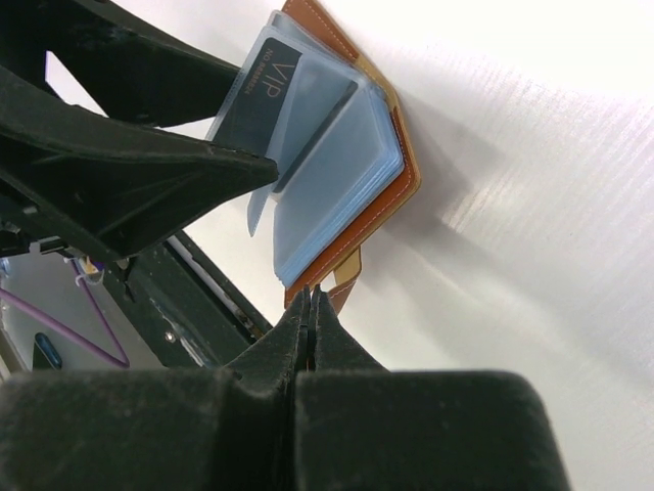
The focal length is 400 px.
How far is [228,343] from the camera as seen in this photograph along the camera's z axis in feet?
1.11

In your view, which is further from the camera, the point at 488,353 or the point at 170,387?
the point at 488,353

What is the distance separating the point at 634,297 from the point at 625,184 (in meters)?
0.04

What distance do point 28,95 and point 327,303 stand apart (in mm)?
106

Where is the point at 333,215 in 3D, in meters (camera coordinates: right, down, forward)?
(0.002, -0.014, 0.176)

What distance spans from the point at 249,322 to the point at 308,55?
0.21m

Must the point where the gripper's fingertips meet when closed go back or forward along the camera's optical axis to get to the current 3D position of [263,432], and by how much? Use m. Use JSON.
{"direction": "back", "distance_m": 0.100}

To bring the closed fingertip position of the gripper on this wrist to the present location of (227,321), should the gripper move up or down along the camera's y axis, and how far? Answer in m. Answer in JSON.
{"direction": "down", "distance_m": 0.042}

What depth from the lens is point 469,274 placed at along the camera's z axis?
19.8cm

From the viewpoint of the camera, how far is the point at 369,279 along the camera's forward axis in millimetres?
235

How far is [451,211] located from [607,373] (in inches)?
3.81

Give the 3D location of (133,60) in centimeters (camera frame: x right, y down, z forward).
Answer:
(-8.4, -7.9, 16.9)

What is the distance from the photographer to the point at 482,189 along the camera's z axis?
18.6cm

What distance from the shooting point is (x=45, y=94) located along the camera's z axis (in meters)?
0.12

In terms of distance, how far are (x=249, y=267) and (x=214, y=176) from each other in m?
0.14

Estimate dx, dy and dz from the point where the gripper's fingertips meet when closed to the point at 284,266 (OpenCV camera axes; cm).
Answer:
(-1.6, -1.1, 4.6)

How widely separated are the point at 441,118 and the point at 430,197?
3.8cm

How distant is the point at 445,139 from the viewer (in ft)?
0.63

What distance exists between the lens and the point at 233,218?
299mm

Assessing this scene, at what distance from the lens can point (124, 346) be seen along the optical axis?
467 mm

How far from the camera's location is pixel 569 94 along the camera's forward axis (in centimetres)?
15.8

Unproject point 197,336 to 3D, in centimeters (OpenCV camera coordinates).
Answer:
(-12.0, 8.0, 36.5)

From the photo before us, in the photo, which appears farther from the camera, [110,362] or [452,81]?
[110,362]

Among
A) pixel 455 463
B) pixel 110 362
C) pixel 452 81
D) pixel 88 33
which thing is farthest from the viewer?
pixel 110 362

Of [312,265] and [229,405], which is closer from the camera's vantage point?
[229,405]

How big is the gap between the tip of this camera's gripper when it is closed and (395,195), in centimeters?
5.2

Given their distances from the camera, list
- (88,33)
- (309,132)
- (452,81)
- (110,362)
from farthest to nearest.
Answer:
(110,362) → (309,132) → (452,81) → (88,33)
